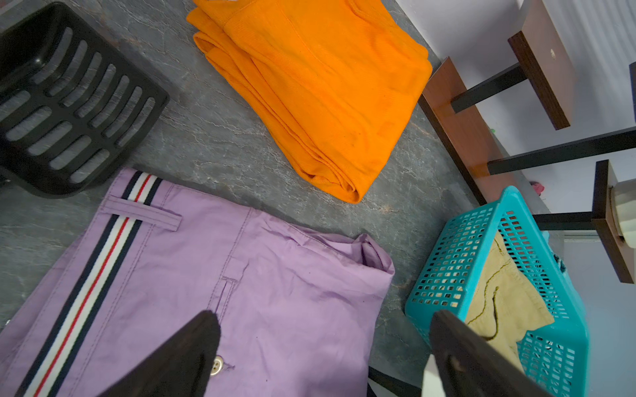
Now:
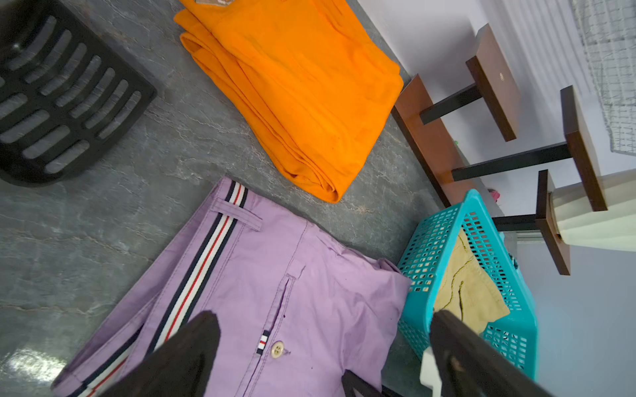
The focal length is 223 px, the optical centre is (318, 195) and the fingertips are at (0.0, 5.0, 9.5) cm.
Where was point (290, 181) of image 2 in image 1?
[308, 182]
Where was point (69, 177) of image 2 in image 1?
[93, 185]
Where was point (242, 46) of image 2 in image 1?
[255, 41]
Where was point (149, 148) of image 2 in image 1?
[166, 153]
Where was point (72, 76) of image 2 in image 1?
[91, 86]
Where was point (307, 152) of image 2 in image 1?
[325, 150]
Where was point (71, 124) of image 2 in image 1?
[92, 134]
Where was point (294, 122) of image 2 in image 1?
[311, 119]
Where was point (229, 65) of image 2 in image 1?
[243, 62]
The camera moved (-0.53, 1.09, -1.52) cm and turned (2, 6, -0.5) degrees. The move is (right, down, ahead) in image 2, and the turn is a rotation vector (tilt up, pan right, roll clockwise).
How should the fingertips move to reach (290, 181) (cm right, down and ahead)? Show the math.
Match in image 1: (308, 182)
Lens distortion: small
With the camera's turn undone = (308, 182) rotated by (-2, -6, 0.5) degrees = (285, 190)
Disparity in y = 190 - 181 = 9 px, too small to triangulate
Depth: about 28.6 cm
Right of the camera = (x - centre x) * depth / focal length = (290 - 318) * 28.6 / 223 = -3.6 cm
Down from the camera = (y - centre y) * depth / focal length = (181 - 195) * 28.6 / 223 = -1.8 cm
Offset = (right, down, depth) - fingertips = (-3.6, -1.8, 28.6) - (0.0, 5.0, 9.5) = (-3.6, -6.8, 19.1) cm
Is that point where the fingertips would close? no
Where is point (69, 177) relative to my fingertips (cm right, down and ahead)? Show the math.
Match in image 1: (93, 185)
Lens distortion: small
With the camera's turn undone = (93, 185) rotated by (-2, -6, 0.5) degrees = (41, 190)
Disparity in x = 41 - 69 = -28 px
Pixels from centre = 41 - 318 = -277 px
Depth = (focal length * move right - pixels from centre * move ahead) / disparity = (223 * (-0.53) - (-277) * (-1.52)) / (-28) = (-118.19 - 421.04) / (-28) = -539.23 / (-28) = 19.3 cm
Right of the camera: about -21.7 cm
Down from the camera: about -1.5 cm
Offset = (right, down, depth) - fingertips = (-21.7, -1.5, 19.3) - (0.0, 5.0, 9.5) = (-21.7, -6.5, 9.8) cm
Is that point where the fingertips would close? no
